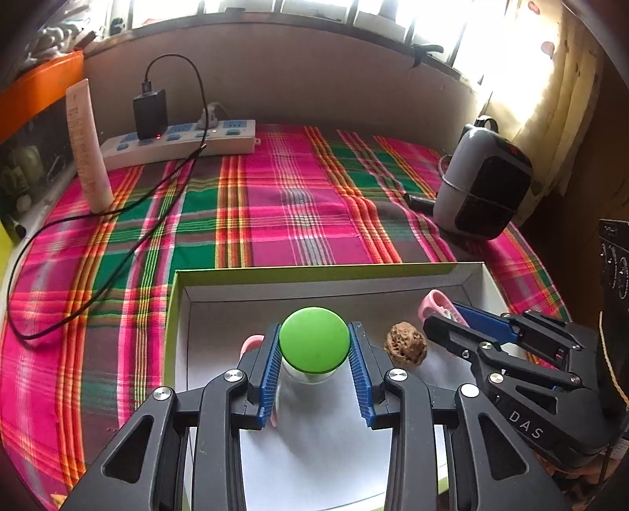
In the real scene, the spot at pixel (x=460, y=213) and the spot at pixel (x=300, y=277) are separated by 19 centimetres, point to point.
The distance of the spot at pixel (x=178, y=121) from the spot at pixel (x=244, y=178) is about 26 centimetres.
The distance of the spot at pixel (x=396, y=383) from the spot at pixel (x=466, y=318) is about 11 centimetres.
The range from the camera to the spot at pixel (x=350, y=377) is 14 centimetres.
Between the spot at pixel (x=300, y=277) and the spot at pixel (x=244, y=178), the greater distance from the camera belongs to the spot at pixel (x=244, y=178).
